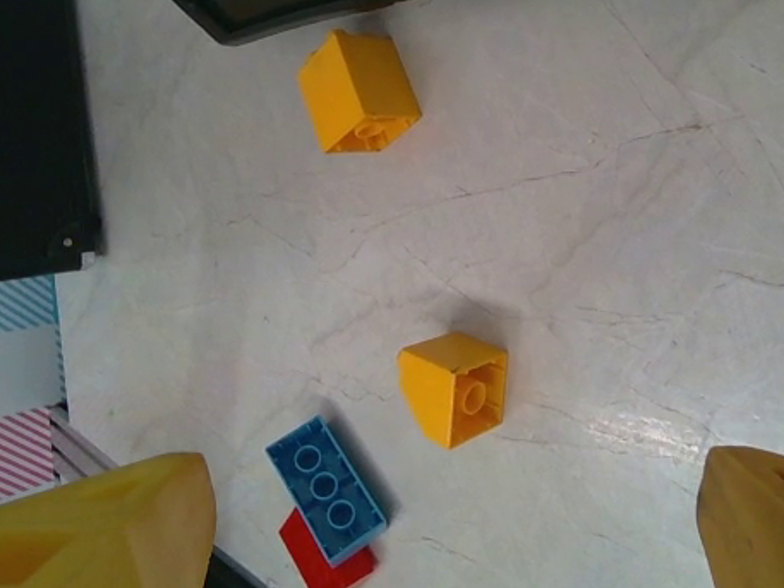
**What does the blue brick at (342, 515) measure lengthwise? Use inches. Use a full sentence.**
In real life, the blue brick at (342, 515) is about 2.6 in long.

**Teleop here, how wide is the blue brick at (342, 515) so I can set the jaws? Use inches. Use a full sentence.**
The true width of the blue brick at (342, 515) is 1.2 in.

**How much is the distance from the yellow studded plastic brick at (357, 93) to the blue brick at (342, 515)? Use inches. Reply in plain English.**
Straight-line distance, the yellow studded plastic brick at (357, 93) to the blue brick at (342, 515): 8.0 in.

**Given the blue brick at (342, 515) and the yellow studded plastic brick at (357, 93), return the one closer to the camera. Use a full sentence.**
Comparing how far the blue brick at (342, 515) and the yellow studded plastic brick at (357, 93) are from the camera, the nearer is the yellow studded plastic brick.

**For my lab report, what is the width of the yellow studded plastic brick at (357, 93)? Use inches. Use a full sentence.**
Width-wise, the yellow studded plastic brick at (357, 93) comes in at 1.7 in.

